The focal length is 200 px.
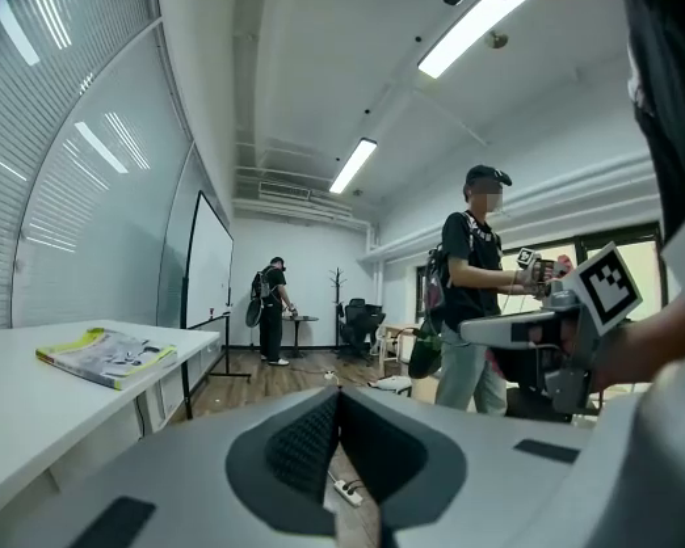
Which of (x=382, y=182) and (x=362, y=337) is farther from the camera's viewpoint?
(x=382, y=182)

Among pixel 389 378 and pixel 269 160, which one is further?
pixel 269 160

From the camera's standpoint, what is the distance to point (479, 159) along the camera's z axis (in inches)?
82.14

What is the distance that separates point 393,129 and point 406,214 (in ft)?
4.89

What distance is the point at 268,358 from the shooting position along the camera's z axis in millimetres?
2789

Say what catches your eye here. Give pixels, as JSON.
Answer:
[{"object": "book", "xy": [104, 354]}]

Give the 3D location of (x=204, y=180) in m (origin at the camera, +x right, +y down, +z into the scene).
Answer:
(-1.465, -1.031, 1.758)

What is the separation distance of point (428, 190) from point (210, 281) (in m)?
3.19

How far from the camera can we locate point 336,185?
2.86 meters

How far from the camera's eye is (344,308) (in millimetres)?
3939

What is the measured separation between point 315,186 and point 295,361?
3237 millimetres

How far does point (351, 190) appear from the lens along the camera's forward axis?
3.72 metres

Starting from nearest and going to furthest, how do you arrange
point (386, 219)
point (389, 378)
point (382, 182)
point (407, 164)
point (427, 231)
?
point (389, 378) → point (427, 231) → point (407, 164) → point (382, 182) → point (386, 219)

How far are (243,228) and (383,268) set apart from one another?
2920 millimetres

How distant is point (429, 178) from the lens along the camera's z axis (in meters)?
2.92

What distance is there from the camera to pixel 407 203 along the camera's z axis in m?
3.40

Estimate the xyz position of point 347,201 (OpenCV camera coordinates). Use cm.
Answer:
(10.1, -151.7, 401.0)

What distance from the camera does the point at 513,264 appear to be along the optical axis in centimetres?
186.7
